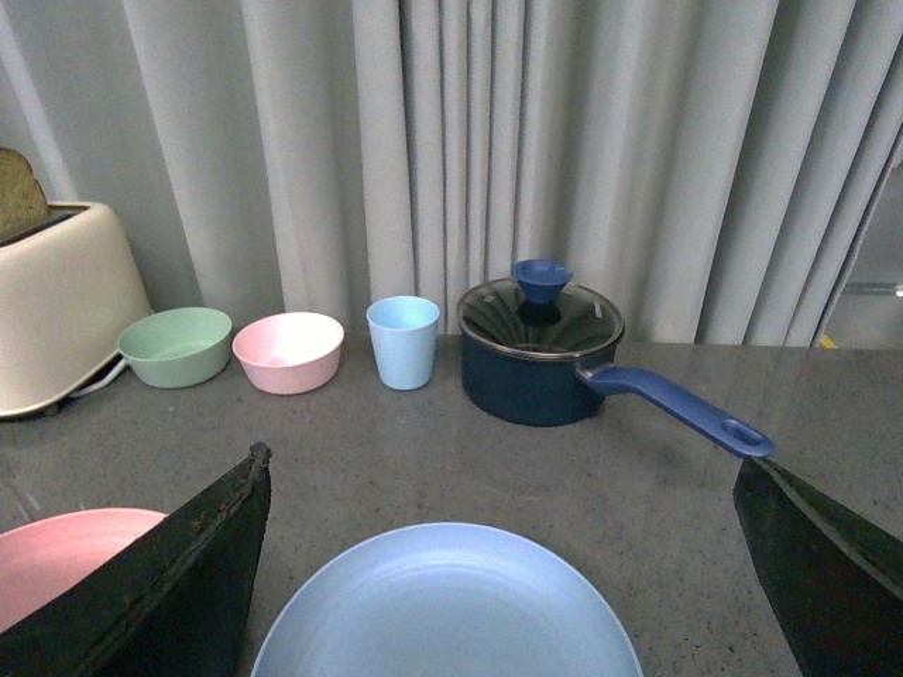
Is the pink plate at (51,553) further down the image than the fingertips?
Yes.

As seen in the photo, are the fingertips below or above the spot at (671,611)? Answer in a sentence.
The fingertips appear above the spot at (671,611) in the photo.

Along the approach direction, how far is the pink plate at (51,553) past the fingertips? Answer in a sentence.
Along the tool axis, the pink plate at (51,553) sits beyond the tool tip by 7.4 in.

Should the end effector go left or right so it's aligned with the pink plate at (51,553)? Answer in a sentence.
To reach the pink plate at (51,553), the hand has to go left.

